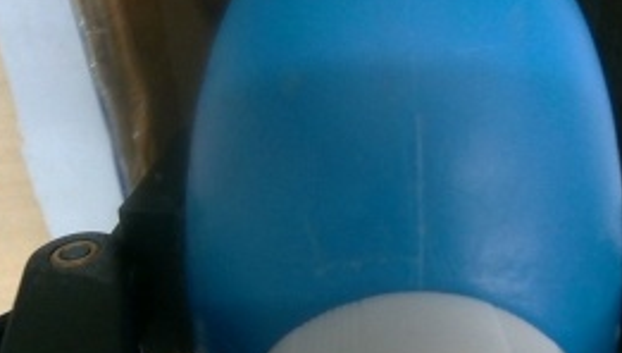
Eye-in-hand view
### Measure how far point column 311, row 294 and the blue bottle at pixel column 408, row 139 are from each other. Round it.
It's about 1 inch.

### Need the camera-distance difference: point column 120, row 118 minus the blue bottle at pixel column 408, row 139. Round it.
Point column 120, row 118 is 1 inch farther back.

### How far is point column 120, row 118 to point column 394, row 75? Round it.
roughly 2 inches

